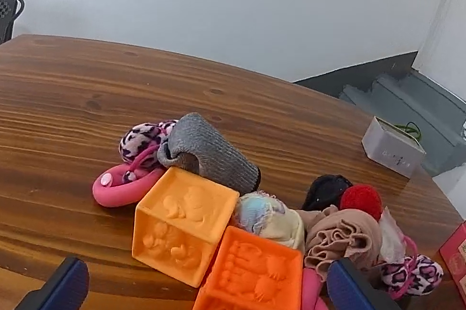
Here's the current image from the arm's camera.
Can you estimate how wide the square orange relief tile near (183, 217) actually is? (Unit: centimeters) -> 5.3 cm
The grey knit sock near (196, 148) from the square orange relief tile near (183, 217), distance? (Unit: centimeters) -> 4.9 cm
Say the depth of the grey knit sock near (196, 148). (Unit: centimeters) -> 19.9 cm
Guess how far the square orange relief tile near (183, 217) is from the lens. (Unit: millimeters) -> 178 mm
